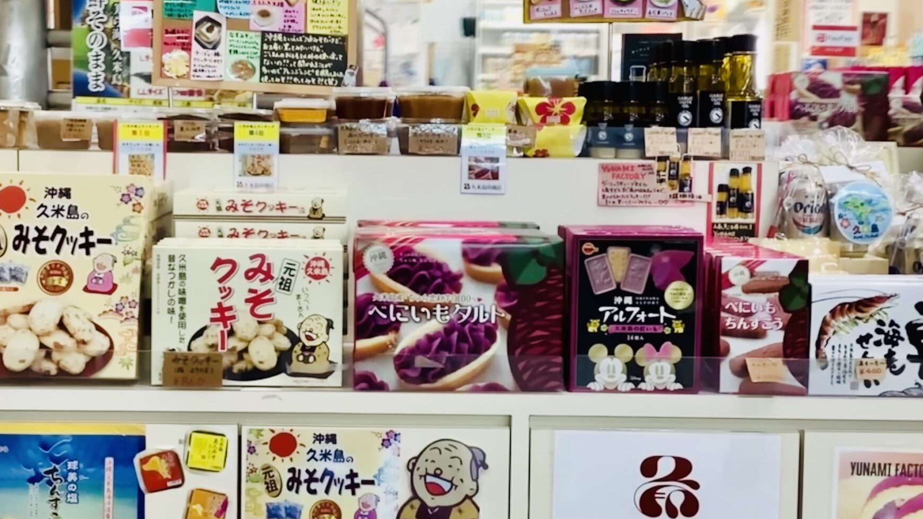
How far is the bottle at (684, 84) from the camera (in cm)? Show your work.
Edges: (682, 40), (682, 128)
Real span ≈ 14.0 cm
Apparent span = 128 - 40 = 88 px
Focal length ≈ 1210 px
Depth = focal length * real span / apparent span = 1210 * 14.0 / 88 = 192.5 cm
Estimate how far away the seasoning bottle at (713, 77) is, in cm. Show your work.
Edges: (712, 39), (711, 127)
Real span ≈ 13.9 cm
Apparent span = sqrt((712 - 711)^2 + (127 - 39)^2) = 88 px
Depth = focal length * real span / apparent span = 1210 * 13.9 / 88 = 191.1 cm
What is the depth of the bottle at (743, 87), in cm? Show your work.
Edges: (742, 34), (745, 128)
Real span ≈ 15.9 cm
Apparent span = sqrt((745 - 742)^2 + (128 - 34)^2) = 94 px
Depth = focal length * real span / apparent span = 1210 * 15.9 / 94 = 204.7 cm
